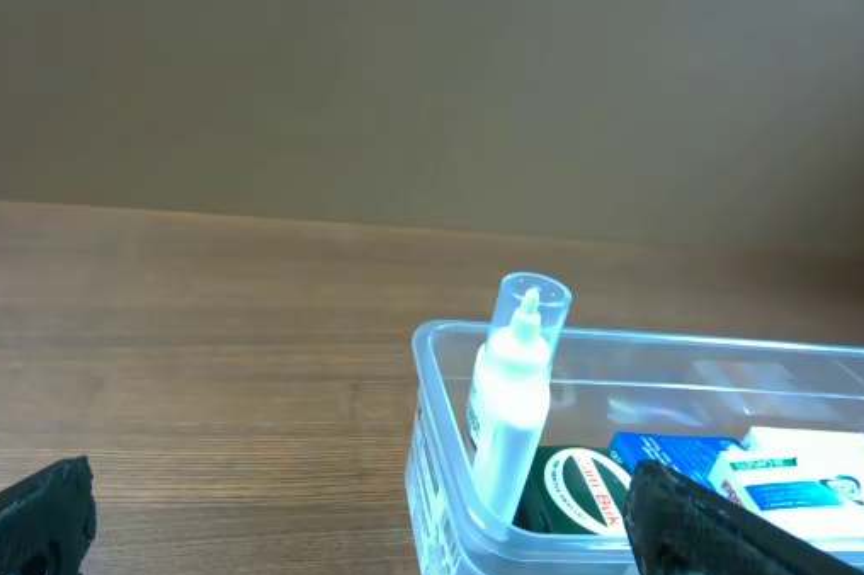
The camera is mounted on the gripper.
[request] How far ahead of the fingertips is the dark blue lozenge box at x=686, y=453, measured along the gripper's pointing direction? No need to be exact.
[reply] In the pointing direction, the distance still to close between the jaws and the dark blue lozenge box is 17 cm.
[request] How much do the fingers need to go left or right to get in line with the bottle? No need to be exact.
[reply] Seen from the wrist camera, the bottle is offset from the fingertips by 6 cm right.
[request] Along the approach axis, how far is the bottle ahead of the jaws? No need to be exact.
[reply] Along the gripper's pointing direction, the bottle lies ahead of the fingertips by 12 cm.
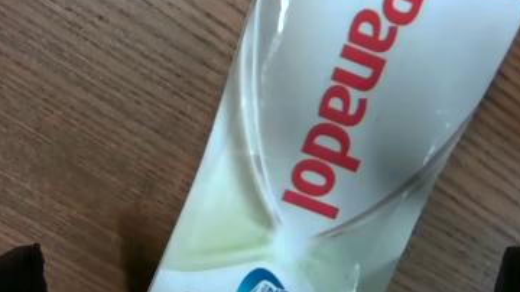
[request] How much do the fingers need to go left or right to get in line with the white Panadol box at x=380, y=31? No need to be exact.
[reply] Seen from the wrist camera, the white Panadol box is offset from the fingertips by 2 cm right.
